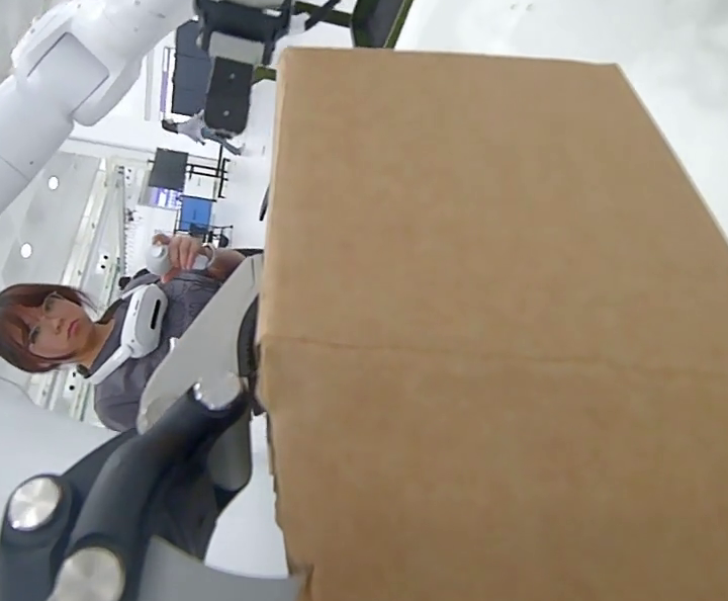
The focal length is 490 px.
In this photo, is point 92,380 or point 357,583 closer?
point 357,583

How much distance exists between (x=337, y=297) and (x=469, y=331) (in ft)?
0.061

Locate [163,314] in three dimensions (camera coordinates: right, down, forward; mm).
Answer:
(-411, 27, 939)

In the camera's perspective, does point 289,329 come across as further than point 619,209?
No

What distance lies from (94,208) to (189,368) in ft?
20.730

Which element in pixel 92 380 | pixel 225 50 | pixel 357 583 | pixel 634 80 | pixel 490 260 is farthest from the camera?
pixel 92 380

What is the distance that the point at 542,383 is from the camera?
0.214 ft

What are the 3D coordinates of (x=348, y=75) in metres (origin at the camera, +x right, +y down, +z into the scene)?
(-0.003, -0.049, 0.100)

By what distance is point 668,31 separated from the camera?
0.786ft

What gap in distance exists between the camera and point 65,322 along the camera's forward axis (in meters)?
0.898

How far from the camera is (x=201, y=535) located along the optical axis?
0.263ft

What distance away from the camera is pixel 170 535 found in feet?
0.225

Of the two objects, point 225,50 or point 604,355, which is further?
point 225,50

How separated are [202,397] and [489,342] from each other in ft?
0.154

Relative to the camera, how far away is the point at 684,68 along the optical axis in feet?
0.766

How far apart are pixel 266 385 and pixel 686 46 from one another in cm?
27.5

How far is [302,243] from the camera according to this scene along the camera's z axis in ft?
0.237

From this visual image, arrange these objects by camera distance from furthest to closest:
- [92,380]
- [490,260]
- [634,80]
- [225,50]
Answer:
[92,380], [634,80], [225,50], [490,260]

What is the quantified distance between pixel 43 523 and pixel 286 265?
0.167 feet

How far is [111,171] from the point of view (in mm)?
5552

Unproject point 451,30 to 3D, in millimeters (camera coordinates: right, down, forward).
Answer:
(82, -252, 431)

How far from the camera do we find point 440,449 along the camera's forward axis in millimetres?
60

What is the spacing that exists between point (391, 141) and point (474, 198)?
0.065 feet
